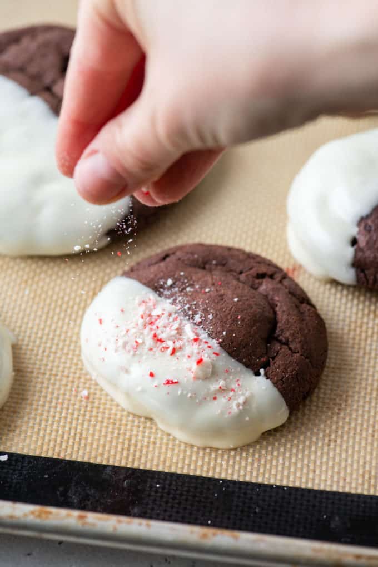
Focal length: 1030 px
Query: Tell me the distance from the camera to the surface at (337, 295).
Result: around 0.338 m
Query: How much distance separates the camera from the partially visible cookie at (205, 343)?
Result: around 0.302 m
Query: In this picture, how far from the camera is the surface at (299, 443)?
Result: around 0.304 m
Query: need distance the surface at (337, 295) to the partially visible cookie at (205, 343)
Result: around 0.058 m
